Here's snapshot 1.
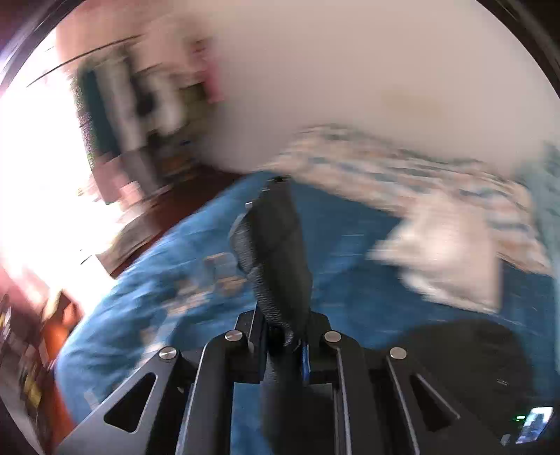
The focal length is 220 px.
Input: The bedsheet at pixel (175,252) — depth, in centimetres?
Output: 45.3cm
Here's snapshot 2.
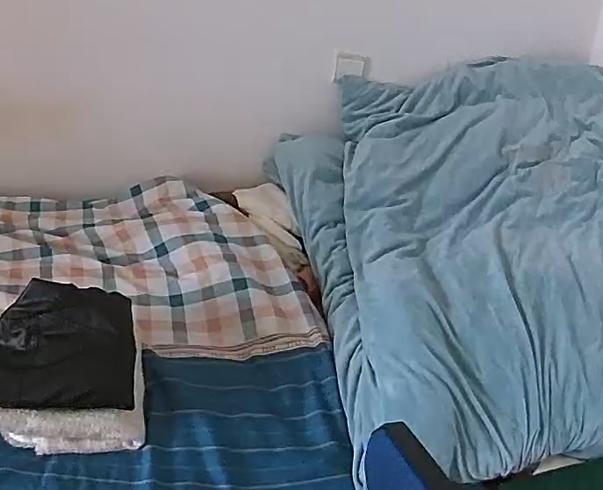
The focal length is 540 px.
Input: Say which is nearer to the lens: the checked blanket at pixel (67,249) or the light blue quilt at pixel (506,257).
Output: The light blue quilt
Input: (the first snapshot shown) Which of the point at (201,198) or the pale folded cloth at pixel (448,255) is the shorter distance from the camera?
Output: The pale folded cloth at pixel (448,255)
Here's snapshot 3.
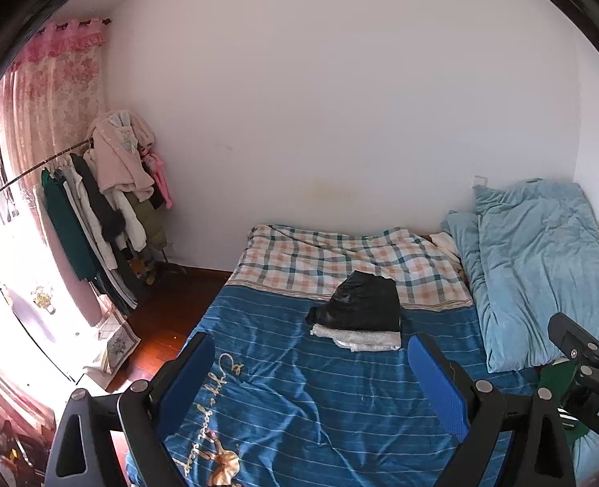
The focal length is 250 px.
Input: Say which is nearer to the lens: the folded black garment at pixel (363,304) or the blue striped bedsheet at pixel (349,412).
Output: The blue striped bedsheet
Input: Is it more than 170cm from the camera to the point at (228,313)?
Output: No
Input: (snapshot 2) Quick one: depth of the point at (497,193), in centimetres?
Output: 108.6cm
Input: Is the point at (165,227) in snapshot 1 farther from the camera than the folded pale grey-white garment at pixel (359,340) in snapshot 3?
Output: Yes
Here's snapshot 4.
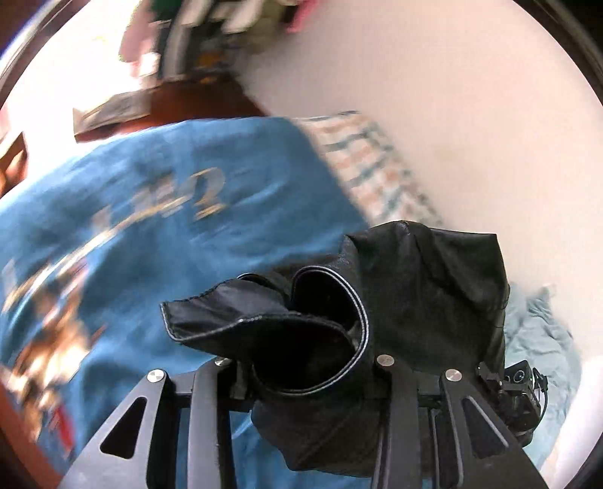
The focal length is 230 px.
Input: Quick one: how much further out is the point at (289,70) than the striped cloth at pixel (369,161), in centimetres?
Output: 25.7cm
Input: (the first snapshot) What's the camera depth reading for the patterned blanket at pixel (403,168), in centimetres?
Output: 67.4cm
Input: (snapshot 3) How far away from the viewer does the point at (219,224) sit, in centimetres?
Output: 165.3cm
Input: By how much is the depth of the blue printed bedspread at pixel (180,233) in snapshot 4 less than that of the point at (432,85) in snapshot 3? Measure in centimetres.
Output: 54.4cm
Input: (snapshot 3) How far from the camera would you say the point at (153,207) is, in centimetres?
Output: 149.4cm
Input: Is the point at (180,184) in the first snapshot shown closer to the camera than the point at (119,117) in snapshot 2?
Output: No
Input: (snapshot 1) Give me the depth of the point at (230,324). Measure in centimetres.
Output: 34.2cm
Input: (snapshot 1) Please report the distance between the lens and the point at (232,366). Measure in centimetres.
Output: 6.6cm
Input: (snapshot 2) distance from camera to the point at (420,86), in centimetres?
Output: 131.4cm
